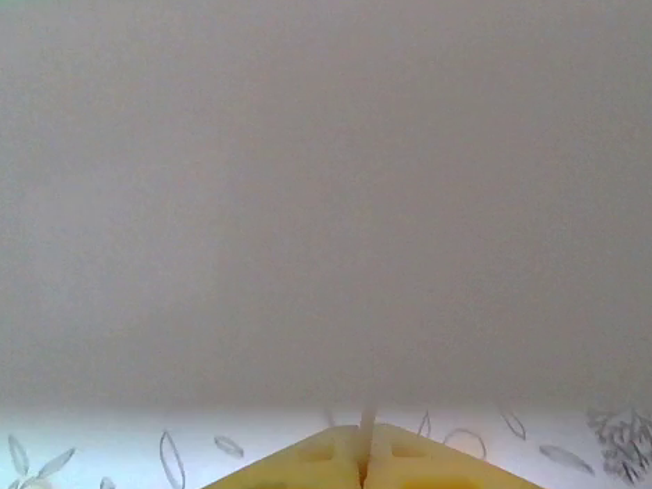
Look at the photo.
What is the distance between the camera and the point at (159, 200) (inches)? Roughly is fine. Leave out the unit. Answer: 5
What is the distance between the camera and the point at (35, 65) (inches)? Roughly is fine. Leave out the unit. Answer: 6
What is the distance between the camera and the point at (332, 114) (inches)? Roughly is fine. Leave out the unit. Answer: 5
